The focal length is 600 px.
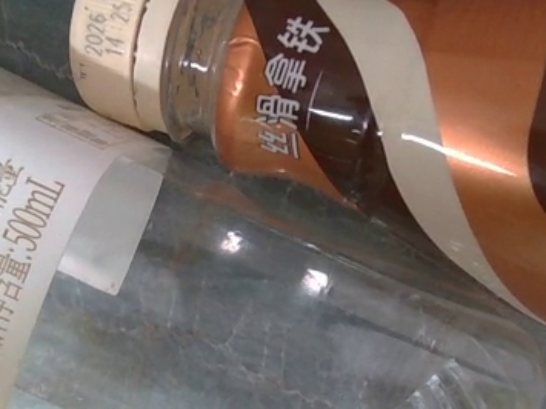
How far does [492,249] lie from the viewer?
0.291 feet

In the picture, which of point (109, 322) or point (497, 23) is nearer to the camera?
point (497, 23)

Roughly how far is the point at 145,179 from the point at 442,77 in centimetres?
4.9

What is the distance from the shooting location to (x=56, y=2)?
0.129 meters

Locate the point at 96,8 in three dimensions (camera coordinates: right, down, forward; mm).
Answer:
(-29, -32, 99)

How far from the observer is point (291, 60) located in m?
0.092

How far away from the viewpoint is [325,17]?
3.62 inches

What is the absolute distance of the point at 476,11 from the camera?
0.088m

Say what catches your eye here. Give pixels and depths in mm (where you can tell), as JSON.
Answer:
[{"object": "clear white-labelled bottle", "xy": [159, 392]}, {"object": "brown-labelled bottle", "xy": [511, 114], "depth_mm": 81}]

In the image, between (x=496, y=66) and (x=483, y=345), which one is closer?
(x=496, y=66)

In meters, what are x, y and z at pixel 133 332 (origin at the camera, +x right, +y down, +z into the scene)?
(-0.031, 0.029, 0.132)

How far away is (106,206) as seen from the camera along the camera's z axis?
0.314ft

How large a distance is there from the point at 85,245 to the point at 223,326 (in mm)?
47

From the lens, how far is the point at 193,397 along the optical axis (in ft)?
0.434

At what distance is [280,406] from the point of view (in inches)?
5.21

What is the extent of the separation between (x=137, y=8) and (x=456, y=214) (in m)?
0.059

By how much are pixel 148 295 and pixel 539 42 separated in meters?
0.090
